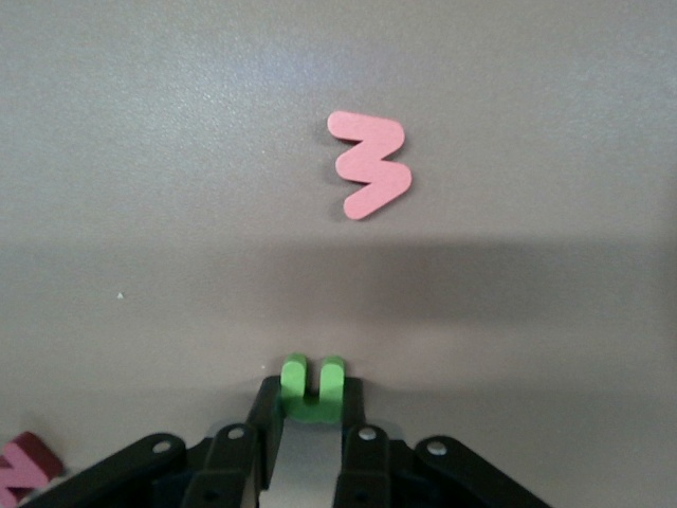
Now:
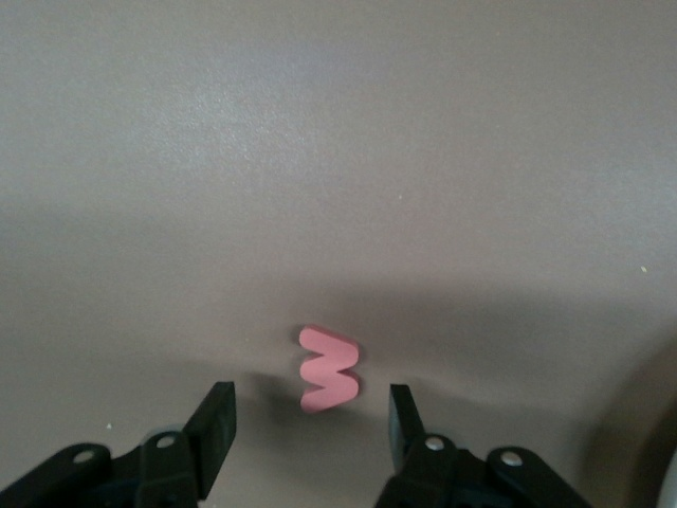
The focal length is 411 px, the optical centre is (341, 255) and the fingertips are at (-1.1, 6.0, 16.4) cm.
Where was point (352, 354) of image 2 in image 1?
[396, 133]
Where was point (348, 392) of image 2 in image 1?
[399, 183]
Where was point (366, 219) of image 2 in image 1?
out of view
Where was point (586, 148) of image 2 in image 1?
out of view
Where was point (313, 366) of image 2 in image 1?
[351, 159]
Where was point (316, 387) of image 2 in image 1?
[359, 185]
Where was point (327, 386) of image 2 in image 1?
[372, 181]
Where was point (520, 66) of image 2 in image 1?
out of view
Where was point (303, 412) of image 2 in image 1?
[347, 217]
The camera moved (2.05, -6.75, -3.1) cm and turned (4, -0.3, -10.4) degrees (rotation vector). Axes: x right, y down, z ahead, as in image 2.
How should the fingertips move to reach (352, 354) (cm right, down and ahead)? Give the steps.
In image 1: (396, 133)
Lens distortion: small
Corrected for the turn = (396, 133) rotated by (-4, 0.3, 10.4) degrees = (415, 175)
Shift in y = 175 - 354 = -179 px
Pixels from centre = 175 - 255 = -80 px
Depth = (focal length × move down - pixels from centre × move ahead) / shift = (411 × (-6.75) - (-80) × (-3.1)) / (-179) = (-2774.25 - 248) / (-179) = -3022.25 / (-179) = 16.9 cm
Right of the camera = (x - centre x) × depth / focal length = (352 - 341) × 16.9 / 411 = 0.5 cm
Down from the camera = (y - centre y) × depth / focal length = (354 - 255) × 16.9 / 411 = 4.1 cm
From the fingertips = (right, down, depth) - fingertips = (0.5, 4.1, 16.9) - (-1.1, 6.0, 16.4) = (1.6, -1.9, 0.5) cm
Between the fingers? no
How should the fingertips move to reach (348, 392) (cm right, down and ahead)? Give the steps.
In image 1: (399, 183)
Lens distortion: small
Corrected for the turn = (399, 183) rotated by (-4, 0.3, 10.4) degrees = (410, 224)
Shift in y = 224 - 392 = -168 px
Pixels from centre = 224 - 255 = -31 px
Depth = (focal length × move down - pixels from centre × move ahead) / shift = (411 × (-6.75) - (-31) × (-3.1)) / (-168) = (-2774.25 - 96.1) / (-168) = -2870.35 / (-168) = 17.1 cm
Right of the camera = (x - centre x) × depth / focal length = (348 - 341) × 17.1 / 411 = 0.3 cm
Down from the camera = (y - centre y) × depth / focal length = (392 - 255) × 17.1 / 411 = 5.7 cm
From the fingertips = (right, down, depth) - fingertips = (0.3, 5.7, 17.1) - (-1.1, 6.0, 16.4) = (1.4, -0.3, 0.7) cm
Between the fingers? maybe
